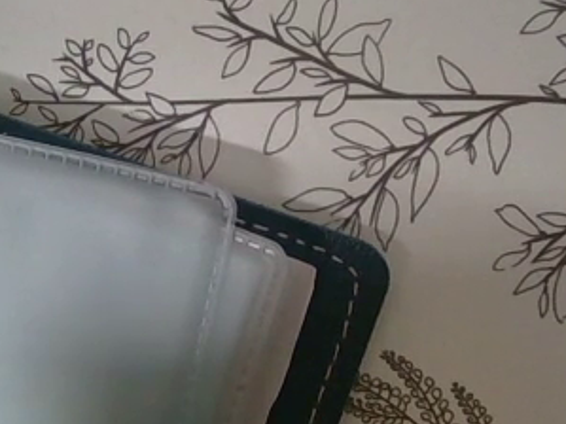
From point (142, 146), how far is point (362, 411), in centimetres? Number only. 4
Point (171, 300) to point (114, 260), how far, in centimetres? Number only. 1
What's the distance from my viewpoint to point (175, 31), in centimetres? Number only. 10
